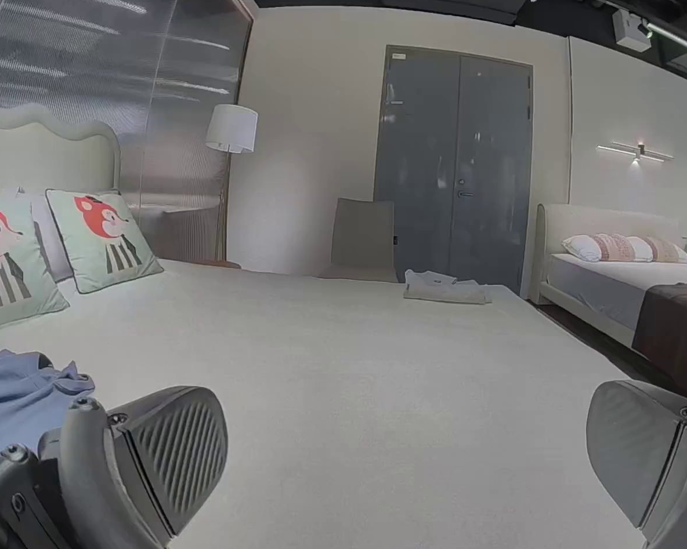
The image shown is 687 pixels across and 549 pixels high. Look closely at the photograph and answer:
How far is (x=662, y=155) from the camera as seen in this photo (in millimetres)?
2261

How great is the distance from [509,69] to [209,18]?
2742mm

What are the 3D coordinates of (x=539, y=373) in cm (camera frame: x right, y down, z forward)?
(38.9, 21.9, 58.0)

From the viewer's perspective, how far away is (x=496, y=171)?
2654 millimetres

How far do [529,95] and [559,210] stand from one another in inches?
45.64

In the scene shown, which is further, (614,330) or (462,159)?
(462,159)

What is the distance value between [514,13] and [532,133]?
1.221m

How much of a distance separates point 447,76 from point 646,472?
125.33 inches

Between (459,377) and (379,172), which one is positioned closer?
(459,377)

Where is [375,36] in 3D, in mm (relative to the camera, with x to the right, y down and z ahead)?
(198, -2186, 2517)

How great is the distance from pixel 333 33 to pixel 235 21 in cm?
95.1

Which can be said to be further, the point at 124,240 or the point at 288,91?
the point at 288,91

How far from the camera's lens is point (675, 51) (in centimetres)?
176.4

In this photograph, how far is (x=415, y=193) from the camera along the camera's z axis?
9.139 ft

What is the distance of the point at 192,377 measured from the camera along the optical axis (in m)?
0.563

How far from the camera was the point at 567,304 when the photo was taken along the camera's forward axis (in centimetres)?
212.9

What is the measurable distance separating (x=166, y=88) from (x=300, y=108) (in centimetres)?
127.2

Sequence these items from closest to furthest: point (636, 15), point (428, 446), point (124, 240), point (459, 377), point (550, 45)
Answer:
point (428, 446) → point (459, 377) → point (124, 240) → point (636, 15) → point (550, 45)

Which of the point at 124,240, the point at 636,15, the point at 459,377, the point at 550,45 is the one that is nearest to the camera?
the point at 459,377

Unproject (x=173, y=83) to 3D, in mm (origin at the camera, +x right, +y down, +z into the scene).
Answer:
(-1254, -1233, 1868)

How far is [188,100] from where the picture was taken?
209.8cm

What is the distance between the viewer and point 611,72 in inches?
86.16

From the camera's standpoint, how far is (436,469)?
0.367 m
